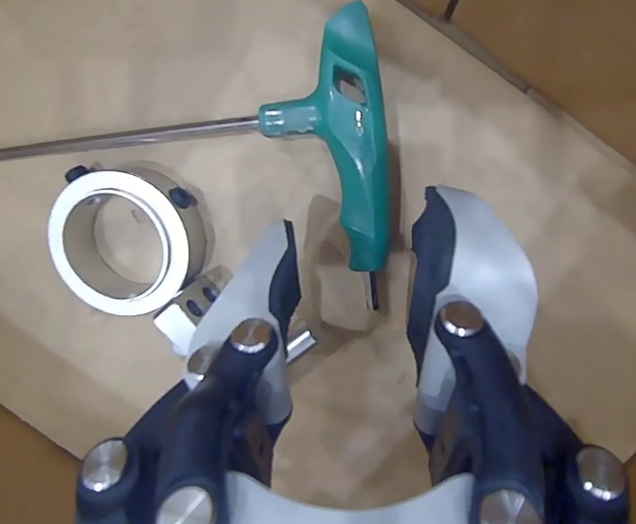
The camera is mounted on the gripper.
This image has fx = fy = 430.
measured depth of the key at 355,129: 11.9 centimetres.
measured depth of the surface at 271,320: 9.8 centimetres.
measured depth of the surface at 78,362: 17.7 centimetres.
